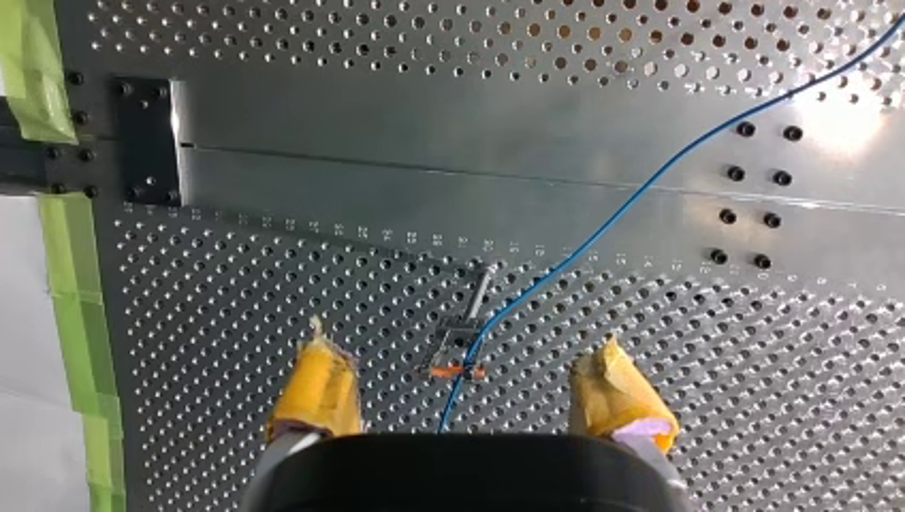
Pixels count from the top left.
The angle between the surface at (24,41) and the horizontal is 8 degrees.
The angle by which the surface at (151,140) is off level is 1 degree.
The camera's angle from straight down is 20 degrees.
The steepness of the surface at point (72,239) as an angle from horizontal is 0 degrees.
